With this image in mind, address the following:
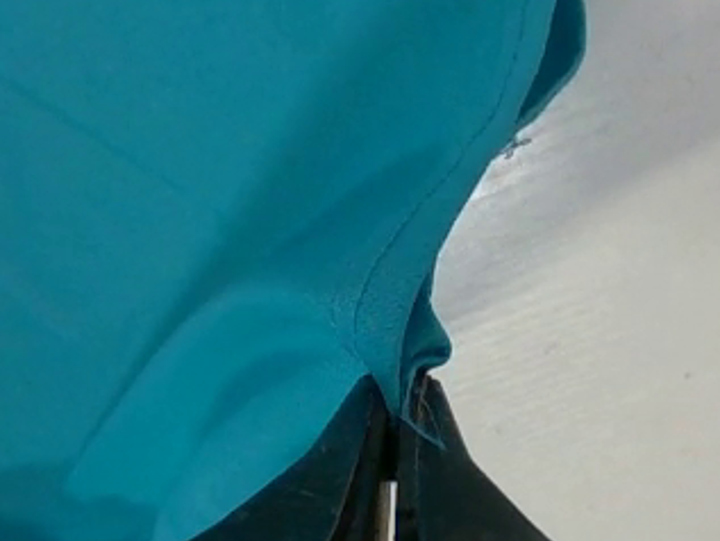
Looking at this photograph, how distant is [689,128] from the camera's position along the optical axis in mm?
234

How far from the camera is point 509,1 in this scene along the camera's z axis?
22.6cm

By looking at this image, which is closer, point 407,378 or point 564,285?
point 407,378

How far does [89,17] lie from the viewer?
0.253 m

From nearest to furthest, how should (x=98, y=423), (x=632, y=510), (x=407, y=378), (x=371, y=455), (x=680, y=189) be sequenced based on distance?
(x=371, y=455) < (x=407, y=378) < (x=680, y=189) < (x=632, y=510) < (x=98, y=423)

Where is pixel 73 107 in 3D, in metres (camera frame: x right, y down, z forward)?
(-0.083, -0.047, 0.269)

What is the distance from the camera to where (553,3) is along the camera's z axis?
0.736 feet

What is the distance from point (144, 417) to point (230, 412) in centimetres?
4.2

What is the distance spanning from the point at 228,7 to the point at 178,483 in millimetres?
166

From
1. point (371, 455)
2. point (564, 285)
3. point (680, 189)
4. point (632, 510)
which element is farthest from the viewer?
point (632, 510)

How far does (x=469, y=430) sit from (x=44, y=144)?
0.163 m

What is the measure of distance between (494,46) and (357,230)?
0.066 m

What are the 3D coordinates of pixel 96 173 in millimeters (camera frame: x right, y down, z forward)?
(-80, -29, 279)

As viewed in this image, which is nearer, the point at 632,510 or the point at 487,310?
the point at 487,310

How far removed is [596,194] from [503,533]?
182 millimetres

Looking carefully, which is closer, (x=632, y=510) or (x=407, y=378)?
(x=407, y=378)

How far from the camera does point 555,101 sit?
238mm

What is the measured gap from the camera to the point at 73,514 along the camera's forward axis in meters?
0.353

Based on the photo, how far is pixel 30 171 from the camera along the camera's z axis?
28.3cm

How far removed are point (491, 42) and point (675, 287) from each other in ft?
0.300

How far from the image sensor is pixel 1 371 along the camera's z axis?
1.079 ft

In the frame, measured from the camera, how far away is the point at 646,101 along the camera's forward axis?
9.17 inches

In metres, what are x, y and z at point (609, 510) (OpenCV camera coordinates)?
(0.088, 0.085, 0.308)
